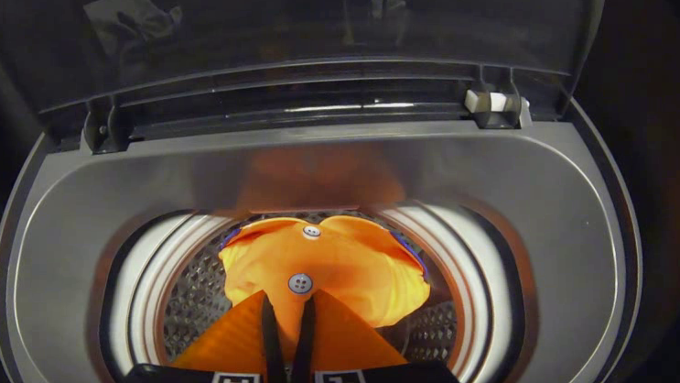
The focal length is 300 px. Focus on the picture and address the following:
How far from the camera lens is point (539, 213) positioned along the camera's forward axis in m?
0.147

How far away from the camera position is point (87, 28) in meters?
0.082

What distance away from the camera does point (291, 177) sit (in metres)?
0.151

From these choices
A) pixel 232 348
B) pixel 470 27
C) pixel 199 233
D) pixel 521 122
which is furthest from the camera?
pixel 199 233

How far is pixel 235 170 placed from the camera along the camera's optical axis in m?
0.143

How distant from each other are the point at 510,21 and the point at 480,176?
3.87 inches

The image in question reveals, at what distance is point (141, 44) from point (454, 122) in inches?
6.21

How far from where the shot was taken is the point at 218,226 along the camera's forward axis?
181mm

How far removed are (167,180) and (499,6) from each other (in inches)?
7.92

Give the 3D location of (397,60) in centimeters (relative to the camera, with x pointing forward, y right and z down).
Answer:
(12.9, 3.0, -7.0)

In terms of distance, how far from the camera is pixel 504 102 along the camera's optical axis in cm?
13.3

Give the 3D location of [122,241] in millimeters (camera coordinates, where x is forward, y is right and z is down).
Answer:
(161, -144, 42)

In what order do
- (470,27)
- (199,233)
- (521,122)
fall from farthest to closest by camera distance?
(199,233), (521,122), (470,27)

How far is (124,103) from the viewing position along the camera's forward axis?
0.403 ft

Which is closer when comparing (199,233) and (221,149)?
(221,149)

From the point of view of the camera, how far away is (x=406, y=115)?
0.143 m

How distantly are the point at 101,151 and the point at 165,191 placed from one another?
46mm

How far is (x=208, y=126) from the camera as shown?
5.44 inches

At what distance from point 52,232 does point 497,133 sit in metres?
0.248

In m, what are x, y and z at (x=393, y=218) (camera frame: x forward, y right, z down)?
(0.188, 0.035, 0.020)

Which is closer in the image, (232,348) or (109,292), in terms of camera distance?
(232,348)

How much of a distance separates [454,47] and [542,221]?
11.8 centimetres
